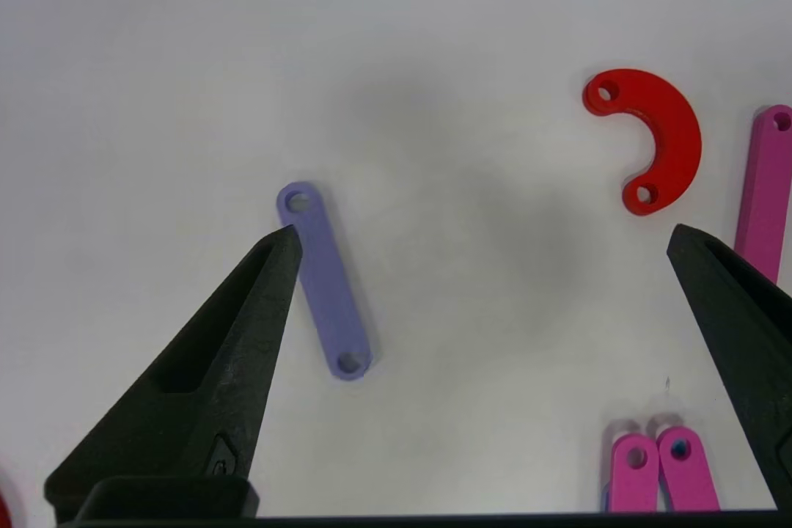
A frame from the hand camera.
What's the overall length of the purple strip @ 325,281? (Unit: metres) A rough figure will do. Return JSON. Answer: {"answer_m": 0.09}
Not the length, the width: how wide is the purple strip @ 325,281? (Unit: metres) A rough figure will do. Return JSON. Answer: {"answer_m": 0.02}
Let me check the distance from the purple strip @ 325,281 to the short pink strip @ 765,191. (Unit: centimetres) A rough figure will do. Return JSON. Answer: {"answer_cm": 20}
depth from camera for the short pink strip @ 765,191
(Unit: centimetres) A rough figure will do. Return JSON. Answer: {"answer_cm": 22}
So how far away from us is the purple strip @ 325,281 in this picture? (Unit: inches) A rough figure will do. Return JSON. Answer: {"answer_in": 8}
